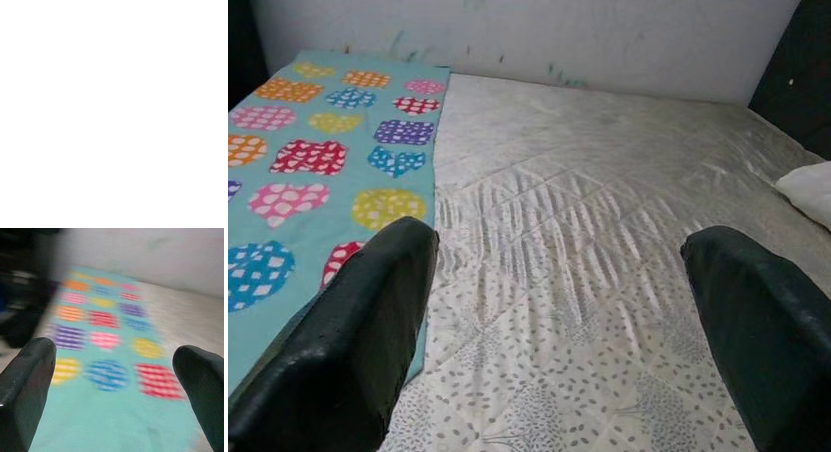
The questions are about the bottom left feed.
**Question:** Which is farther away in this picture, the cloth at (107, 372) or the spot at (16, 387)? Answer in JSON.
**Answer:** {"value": "cloth at (107, 372)"}

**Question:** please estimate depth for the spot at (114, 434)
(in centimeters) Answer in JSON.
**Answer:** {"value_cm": 45.1}

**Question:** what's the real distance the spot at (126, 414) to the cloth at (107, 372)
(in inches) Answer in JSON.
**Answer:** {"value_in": 5.9}

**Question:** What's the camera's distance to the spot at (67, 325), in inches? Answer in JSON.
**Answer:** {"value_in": 30.1}

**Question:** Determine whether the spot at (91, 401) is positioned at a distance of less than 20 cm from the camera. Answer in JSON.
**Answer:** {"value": false}

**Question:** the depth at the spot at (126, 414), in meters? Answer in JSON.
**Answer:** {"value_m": 0.505}

